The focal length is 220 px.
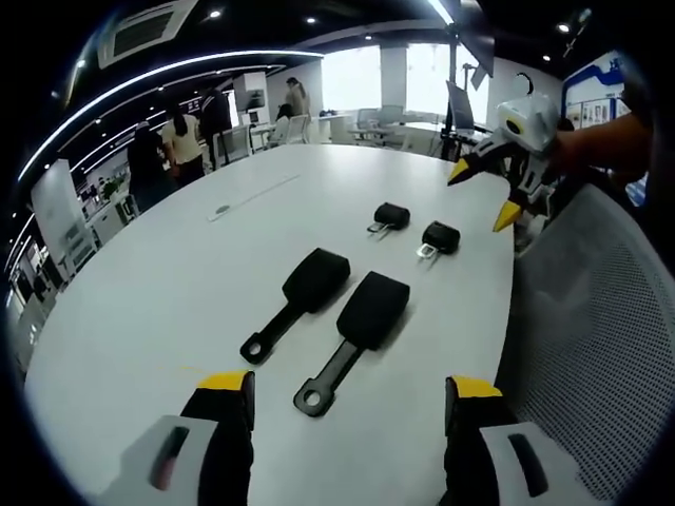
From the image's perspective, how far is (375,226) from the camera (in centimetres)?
36.3

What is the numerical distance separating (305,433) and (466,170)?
359 mm

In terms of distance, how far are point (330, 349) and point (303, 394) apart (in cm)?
5.5

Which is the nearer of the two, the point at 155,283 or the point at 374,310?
the point at 374,310

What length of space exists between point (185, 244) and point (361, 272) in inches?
14.56

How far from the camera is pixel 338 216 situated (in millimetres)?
401

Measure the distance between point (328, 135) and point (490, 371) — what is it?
4032 mm

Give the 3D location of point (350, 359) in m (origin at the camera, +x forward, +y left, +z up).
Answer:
(0.202, -0.002, -0.086)

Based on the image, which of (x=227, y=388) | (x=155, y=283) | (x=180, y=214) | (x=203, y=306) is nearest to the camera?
(x=227, y=388)

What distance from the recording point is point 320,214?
41.1 cm

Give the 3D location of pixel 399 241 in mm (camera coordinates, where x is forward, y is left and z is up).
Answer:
(338, -78, 43)

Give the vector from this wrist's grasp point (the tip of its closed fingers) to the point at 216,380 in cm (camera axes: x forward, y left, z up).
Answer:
(-3.3, 6.5, 0.7)

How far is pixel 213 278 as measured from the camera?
0.295m

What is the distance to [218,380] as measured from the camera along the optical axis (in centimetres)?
8.3

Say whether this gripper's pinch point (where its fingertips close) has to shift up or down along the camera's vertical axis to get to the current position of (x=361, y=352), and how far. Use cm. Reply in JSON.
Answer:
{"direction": "down", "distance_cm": 2.3}

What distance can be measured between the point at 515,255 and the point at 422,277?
207 mm

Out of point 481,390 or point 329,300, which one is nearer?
point 481,390

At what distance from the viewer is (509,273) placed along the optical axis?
27.7 cm

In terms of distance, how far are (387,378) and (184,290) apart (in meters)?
0.312

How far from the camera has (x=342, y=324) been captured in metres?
0.209

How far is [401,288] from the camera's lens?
0.225 m

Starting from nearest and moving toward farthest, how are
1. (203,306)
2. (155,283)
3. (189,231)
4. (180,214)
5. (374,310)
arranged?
(374,310) < (203,306) < (155,283) < (189,231) < (180,214)

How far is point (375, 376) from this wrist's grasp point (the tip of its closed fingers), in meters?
0.090

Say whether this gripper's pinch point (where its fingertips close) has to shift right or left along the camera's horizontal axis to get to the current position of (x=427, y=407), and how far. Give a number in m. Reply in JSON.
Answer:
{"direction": "right", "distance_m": 0.068}

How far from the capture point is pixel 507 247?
0.323 meters

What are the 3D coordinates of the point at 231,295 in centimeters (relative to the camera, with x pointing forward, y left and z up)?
(27.0, 15.6, -3.5)

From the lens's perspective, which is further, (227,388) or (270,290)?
(270,290)
